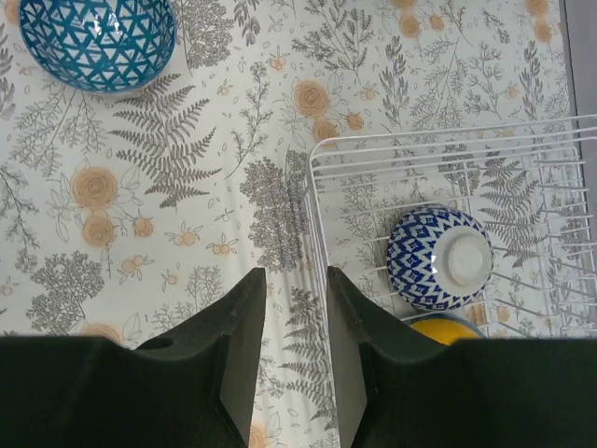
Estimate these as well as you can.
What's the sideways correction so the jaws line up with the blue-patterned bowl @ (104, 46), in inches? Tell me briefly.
Laterally, the blue-patterned bowl @ (104, 46) lies away from the gripper tips by 6in to the left.
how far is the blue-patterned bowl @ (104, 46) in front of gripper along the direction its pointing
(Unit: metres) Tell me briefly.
Looking down the gripper's axis, the fingertips are behind the blue-patterned bowl @ (104, 46) by 0.21m.
